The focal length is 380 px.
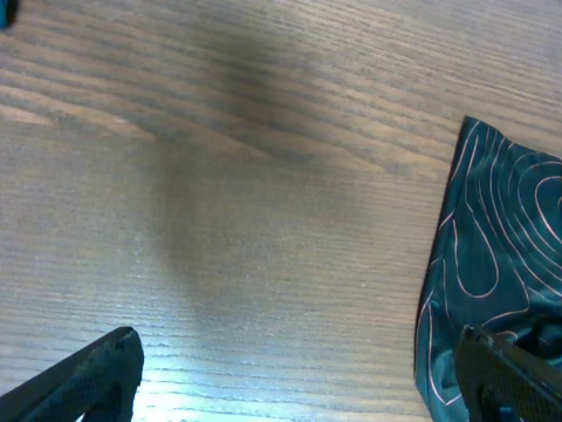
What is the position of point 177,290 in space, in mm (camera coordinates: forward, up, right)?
(240, -49, -64)

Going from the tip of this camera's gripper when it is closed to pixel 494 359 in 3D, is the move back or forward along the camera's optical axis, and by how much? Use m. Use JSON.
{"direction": "back", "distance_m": 0.019}

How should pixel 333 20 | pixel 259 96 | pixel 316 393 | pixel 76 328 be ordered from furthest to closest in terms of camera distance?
1. pixel 333 20
2. pixel 259 96
3. pixel 316 393
4. pixel 76 328

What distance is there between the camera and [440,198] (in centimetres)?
28.7

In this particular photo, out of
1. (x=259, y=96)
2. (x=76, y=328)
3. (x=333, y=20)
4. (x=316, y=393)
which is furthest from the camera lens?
(x=333, y=20)

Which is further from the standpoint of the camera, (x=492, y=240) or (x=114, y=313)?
(x=492, y=240)

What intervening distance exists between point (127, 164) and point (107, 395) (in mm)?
187

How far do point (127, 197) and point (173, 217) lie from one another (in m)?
0.031

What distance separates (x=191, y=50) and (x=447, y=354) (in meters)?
0.276

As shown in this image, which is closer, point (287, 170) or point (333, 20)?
point (287, 170)

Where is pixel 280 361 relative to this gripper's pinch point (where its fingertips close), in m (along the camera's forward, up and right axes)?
(0.151, -0.064, -0.004)

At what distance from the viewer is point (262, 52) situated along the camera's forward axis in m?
0.276

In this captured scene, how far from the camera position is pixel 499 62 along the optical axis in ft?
1.046

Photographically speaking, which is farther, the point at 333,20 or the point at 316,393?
the point at 333,20

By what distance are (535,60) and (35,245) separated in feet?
1.365

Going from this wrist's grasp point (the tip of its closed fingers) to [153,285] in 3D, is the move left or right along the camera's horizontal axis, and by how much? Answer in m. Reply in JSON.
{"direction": "left", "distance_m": 0.082}

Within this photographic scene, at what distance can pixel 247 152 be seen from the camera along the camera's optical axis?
0.860 ft

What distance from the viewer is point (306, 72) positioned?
28.0cm

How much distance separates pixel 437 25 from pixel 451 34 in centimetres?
1.5

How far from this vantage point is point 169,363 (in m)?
0.233

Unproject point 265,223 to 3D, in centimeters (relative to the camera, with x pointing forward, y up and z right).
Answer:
(25.8, -0.8, -1.0)

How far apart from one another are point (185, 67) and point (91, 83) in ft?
0.197

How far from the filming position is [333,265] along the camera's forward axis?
263 millimetres

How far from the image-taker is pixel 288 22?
11.16 inches

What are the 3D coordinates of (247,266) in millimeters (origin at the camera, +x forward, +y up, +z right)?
(251, -36, -22)

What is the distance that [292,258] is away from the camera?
0.257 metres

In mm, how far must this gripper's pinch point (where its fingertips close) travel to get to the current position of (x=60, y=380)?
51
